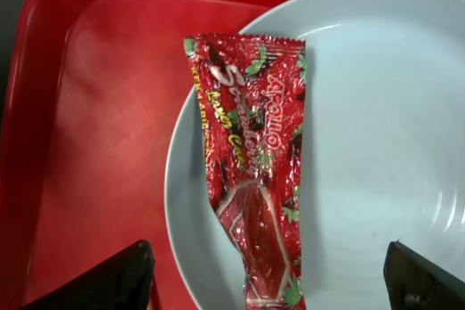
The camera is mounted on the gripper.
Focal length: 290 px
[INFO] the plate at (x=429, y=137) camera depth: 0.136 m
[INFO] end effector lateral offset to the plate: 0.076 m to the right
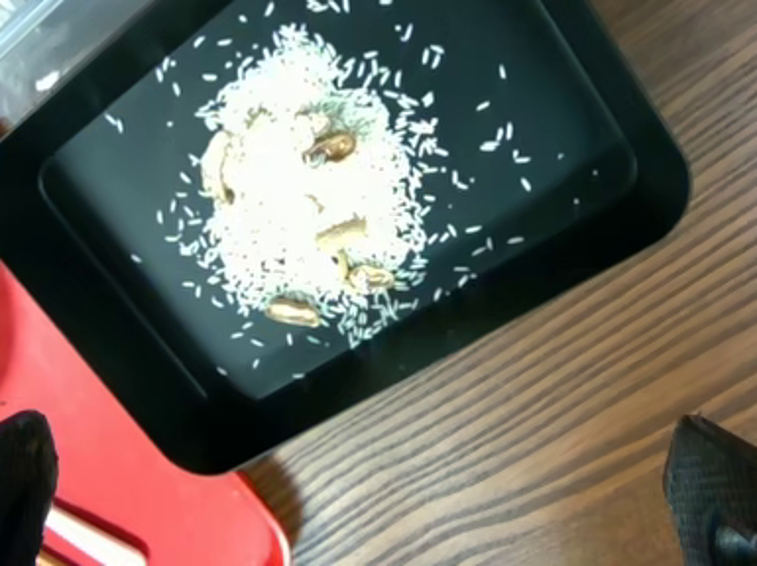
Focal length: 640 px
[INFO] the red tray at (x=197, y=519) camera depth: 0.370 m
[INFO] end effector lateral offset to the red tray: 0.096 m to the left
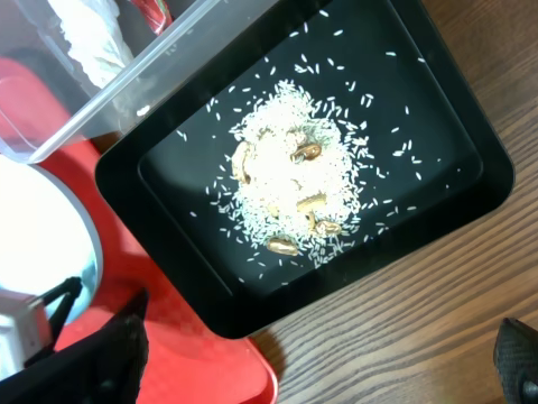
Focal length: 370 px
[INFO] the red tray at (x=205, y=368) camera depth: 0.377 m
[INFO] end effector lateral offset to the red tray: 0.121 m to the left
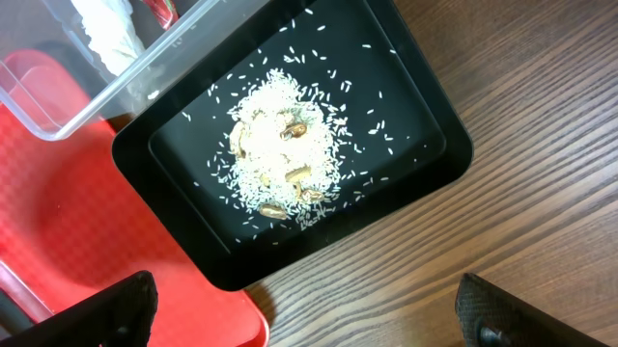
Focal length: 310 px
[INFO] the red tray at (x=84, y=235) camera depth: 0.371 m
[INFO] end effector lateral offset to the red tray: 0.266 m to the left
